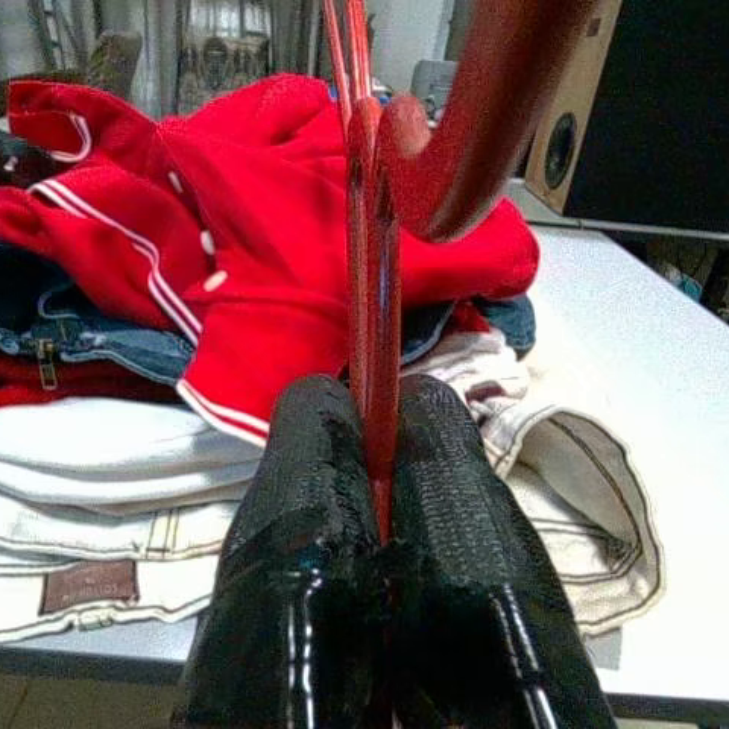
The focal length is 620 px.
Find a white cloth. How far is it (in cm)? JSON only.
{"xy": [553, 447], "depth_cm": 30.1}
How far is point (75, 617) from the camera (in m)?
0.236
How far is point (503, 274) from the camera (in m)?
0.280
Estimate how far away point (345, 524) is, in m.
0.061
